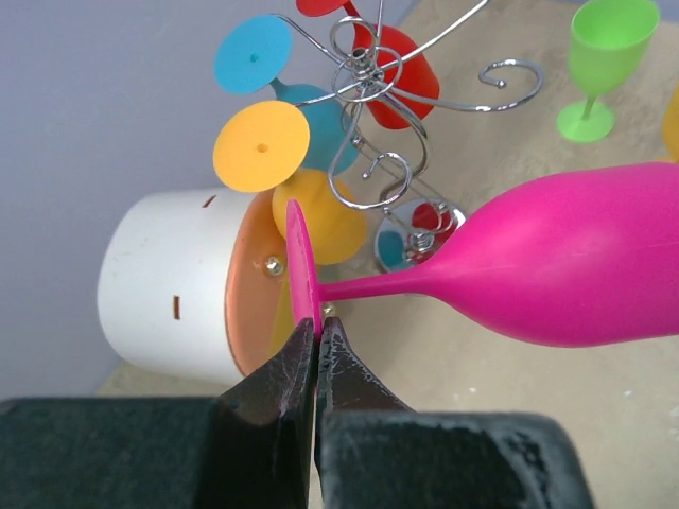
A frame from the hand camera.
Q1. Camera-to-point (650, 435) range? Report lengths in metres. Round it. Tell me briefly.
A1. Roughly 0.43 meters.

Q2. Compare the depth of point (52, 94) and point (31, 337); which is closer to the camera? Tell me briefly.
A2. Point (52, 94), by the look of it.

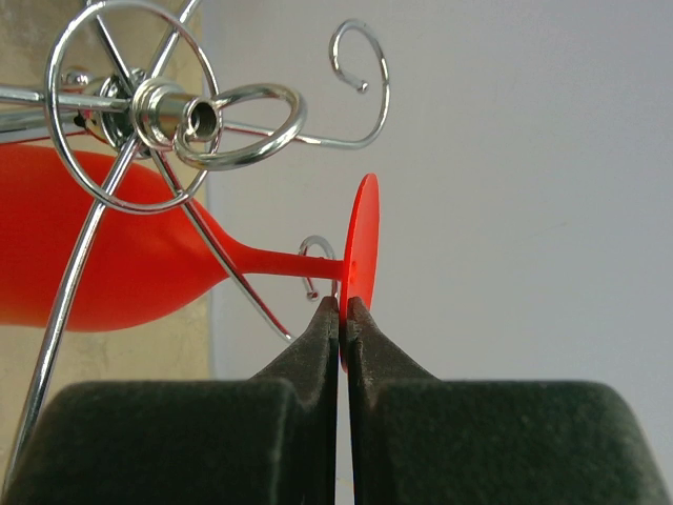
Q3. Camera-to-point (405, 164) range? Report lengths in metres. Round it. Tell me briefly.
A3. Roughly 0.45 meters.

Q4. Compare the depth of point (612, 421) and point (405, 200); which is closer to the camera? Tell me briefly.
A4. Point (612, 421), by the look of it.

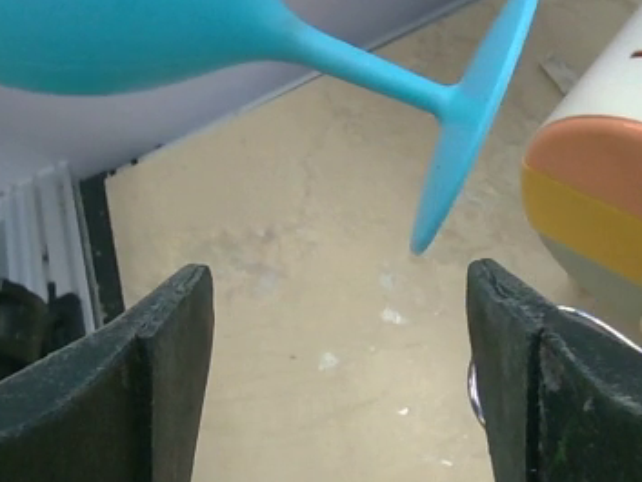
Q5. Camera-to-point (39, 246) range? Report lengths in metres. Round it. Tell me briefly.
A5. Roughly 0.83 meters.

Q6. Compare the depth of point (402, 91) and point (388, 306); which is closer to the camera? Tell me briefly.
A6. Point (402, 91), by the look of it.

